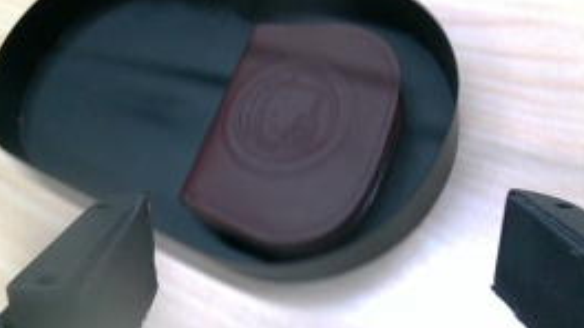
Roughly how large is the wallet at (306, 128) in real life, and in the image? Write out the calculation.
True span ≈ 11.0 cm
Opposite edges: (254, 246), (352, 26)
Apparent span = √((352 - 254)² + (246 - 26)²) = 241 px
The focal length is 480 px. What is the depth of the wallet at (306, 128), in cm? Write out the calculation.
Distance = focal length · true span / apparent span = 480 · 11.0 / 241 = 21.9 cm
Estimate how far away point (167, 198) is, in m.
0.254
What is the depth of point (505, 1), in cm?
23.5
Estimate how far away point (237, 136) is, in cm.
21.7
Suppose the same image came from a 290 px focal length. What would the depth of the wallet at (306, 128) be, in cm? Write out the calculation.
Distance = focal length · true span / apparent span = 290 · 11.0 / 241 = 13.2 cm
